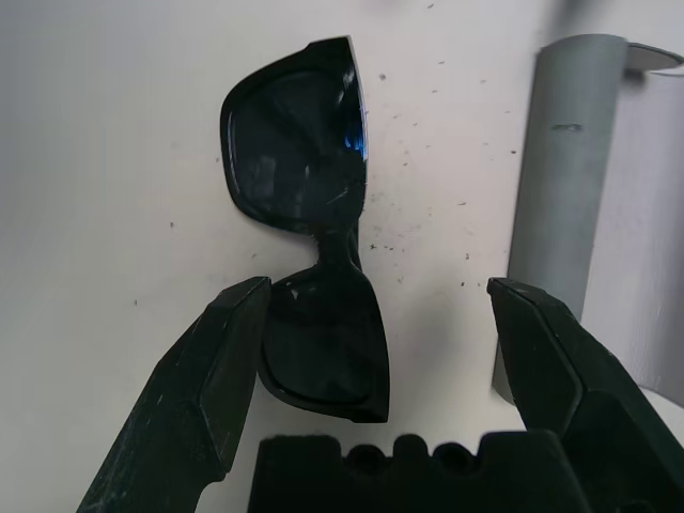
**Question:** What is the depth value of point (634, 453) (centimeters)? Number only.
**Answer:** 7.0

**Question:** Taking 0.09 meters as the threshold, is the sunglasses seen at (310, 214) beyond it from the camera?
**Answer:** Yes

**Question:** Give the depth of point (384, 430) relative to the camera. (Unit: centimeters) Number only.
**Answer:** 19.4

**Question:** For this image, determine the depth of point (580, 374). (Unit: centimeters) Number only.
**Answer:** 8.0

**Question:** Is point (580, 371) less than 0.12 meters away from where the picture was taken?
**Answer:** Yes

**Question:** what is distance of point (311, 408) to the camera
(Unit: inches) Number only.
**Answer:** 6.9

